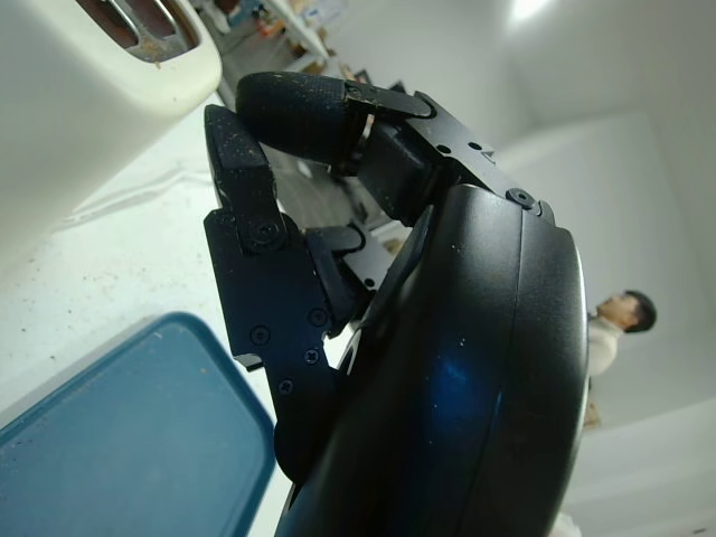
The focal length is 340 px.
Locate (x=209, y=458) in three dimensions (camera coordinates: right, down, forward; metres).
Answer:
(-0.100, 0.144, 0.247)

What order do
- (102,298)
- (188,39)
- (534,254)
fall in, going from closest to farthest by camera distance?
(534,254)
(188,39)
(102,298)

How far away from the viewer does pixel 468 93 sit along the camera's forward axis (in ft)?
8.337

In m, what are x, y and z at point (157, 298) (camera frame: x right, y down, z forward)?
(-0.151, 0.029, 0.270)

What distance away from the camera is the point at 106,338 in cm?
22.1

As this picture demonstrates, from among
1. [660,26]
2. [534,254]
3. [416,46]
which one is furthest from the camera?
[416,46]

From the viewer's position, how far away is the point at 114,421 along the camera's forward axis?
0.202 m

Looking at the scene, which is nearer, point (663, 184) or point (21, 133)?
point (21, 133)

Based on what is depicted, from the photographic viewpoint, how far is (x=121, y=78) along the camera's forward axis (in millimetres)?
108

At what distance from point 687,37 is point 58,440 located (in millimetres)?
3129

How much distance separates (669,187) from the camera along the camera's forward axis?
2.195 meters

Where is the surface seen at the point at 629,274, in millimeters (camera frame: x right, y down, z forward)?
(2092, 88, 2453)

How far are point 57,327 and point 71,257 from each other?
49 millimetres

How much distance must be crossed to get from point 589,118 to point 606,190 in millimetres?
520

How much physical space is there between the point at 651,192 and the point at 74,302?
307.9cm

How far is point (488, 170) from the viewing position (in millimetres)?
92

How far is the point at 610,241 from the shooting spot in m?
2.440

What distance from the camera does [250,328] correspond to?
72mm

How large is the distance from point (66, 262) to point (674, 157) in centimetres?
307.9

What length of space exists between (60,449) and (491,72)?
2.969 meters

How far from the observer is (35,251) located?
0.663 feet

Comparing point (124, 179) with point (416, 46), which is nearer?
point (124, 179)

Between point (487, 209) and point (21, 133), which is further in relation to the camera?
point (21, 133)
